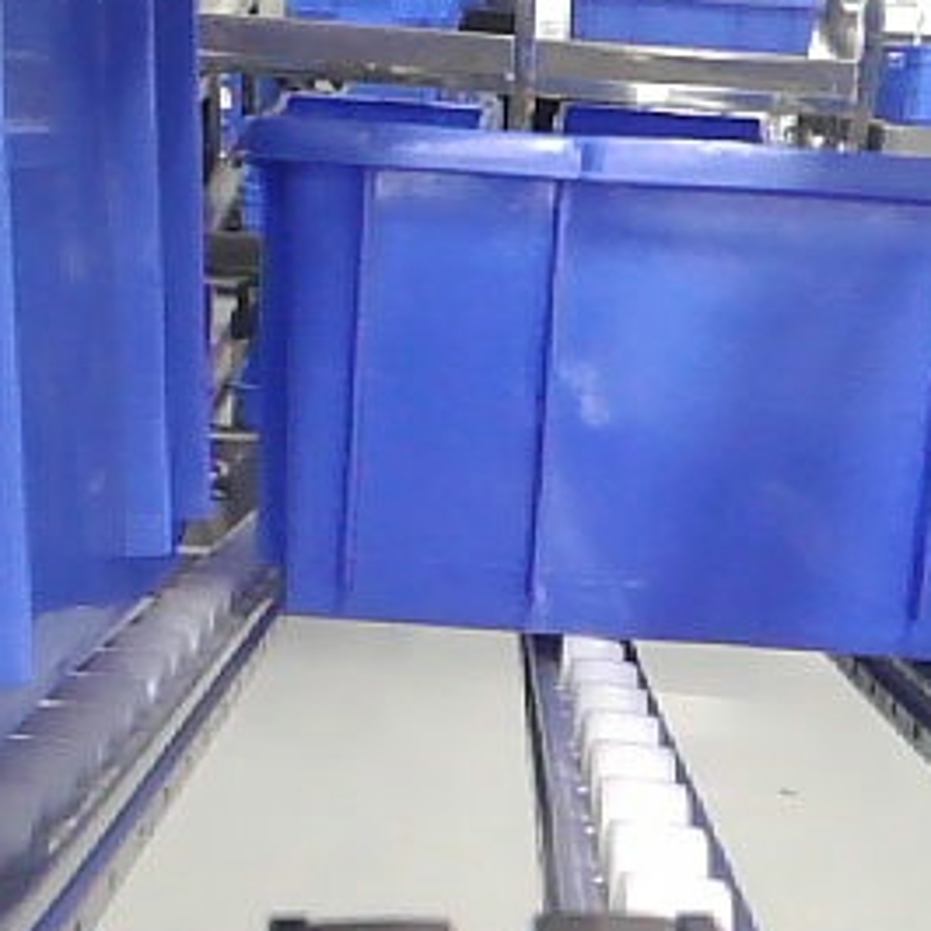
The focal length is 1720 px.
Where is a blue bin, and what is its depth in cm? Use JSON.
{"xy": [754, 393], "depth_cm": 60.8}
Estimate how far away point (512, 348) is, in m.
0.607
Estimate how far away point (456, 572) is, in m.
0.612
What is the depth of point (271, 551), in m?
0.614
